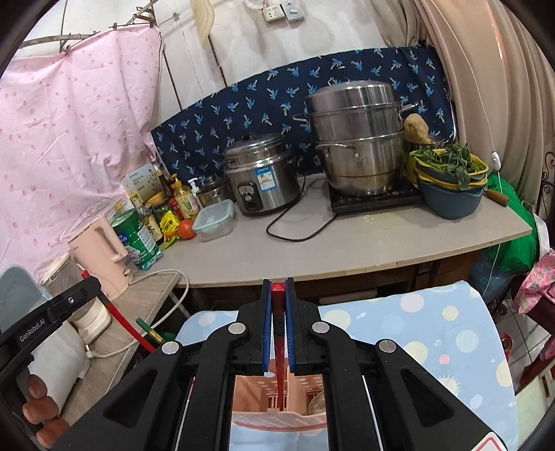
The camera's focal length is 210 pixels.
[INFO] point column 283, row 198 distance from viewpoint: 73.5 centimeters
[INFO] point column 415, row 164 distance from viewpoint: 55.5 centimeters
[INFO] point column 388, row 178 distance from viewpoint: 54.1 centimeters
[INFO] point column 445, row 149 distance from viewpoint: 38.8 centimeters
[INFO] point column 334, row 339 distance from viewpoint: 6.8 centimeters
[INFO] point column 255, row 138 distance from viewpoint: 68.1 centimeters
[INFO] range point column 334, row 339 to point column 445, row 149: 56.7 centimeters
[INFO] true distance point column 388, row 178 to point column 182, row 129: 93.6 centimeters
